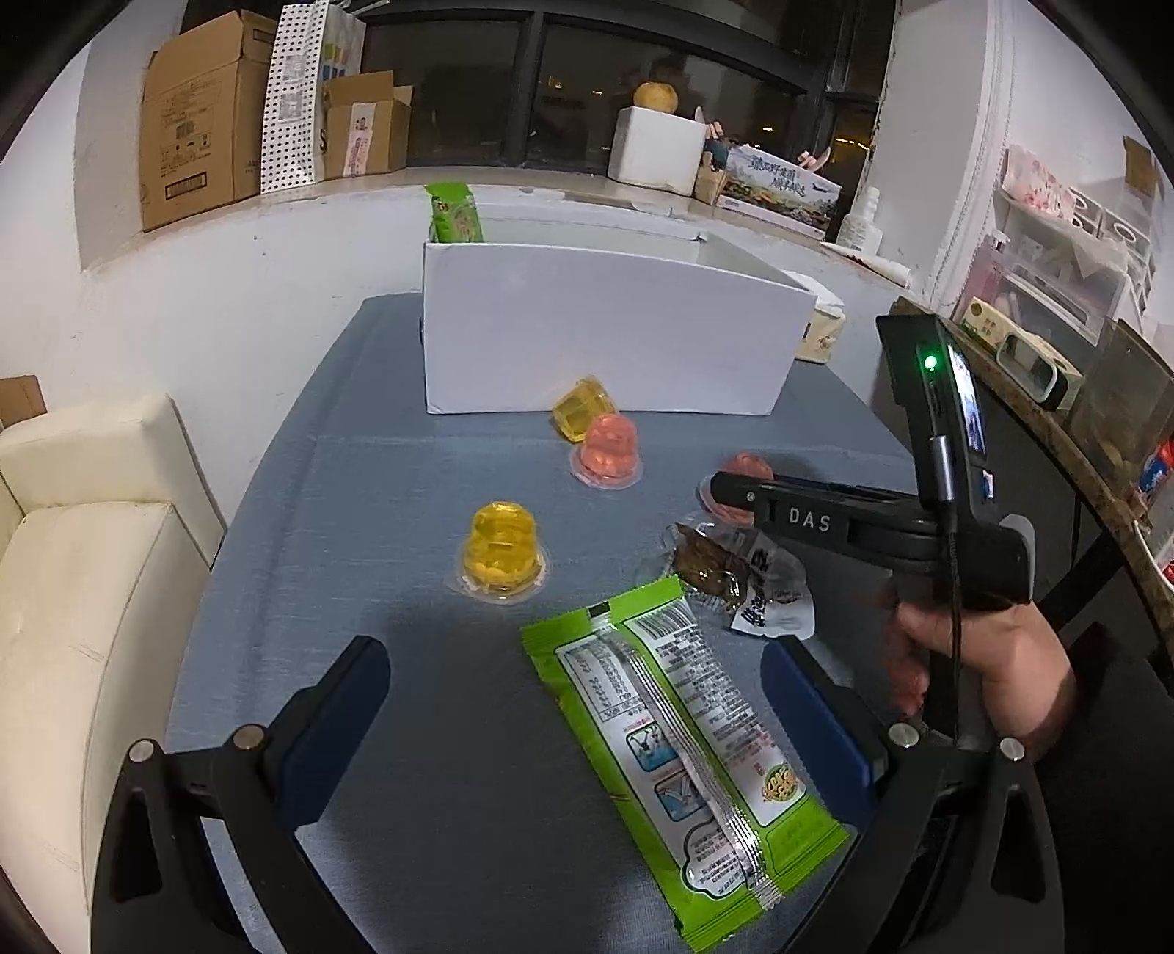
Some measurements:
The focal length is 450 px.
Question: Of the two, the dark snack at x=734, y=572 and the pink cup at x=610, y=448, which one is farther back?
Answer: The more distant is the pink cup.

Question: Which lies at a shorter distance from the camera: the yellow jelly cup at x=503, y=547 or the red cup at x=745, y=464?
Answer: It's the yellow jelly cup.

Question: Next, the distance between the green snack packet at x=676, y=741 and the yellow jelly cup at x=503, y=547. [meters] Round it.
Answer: roughly 0.11 meters

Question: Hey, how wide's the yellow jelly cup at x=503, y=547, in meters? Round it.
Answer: Somewhere near 0.04 meters.

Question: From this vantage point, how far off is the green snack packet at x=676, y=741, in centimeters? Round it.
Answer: Close to 15 centimeters.

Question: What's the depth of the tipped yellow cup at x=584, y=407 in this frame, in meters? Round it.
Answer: About 0.28 meters from the camera.

